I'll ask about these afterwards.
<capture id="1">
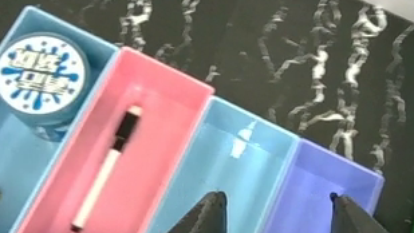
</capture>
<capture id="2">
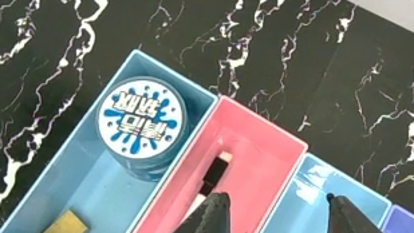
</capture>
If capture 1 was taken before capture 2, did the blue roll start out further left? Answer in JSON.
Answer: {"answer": "yes"}
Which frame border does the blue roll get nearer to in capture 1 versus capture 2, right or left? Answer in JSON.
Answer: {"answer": "left"}
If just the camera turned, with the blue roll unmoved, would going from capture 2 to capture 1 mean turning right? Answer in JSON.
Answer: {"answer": "yes"}
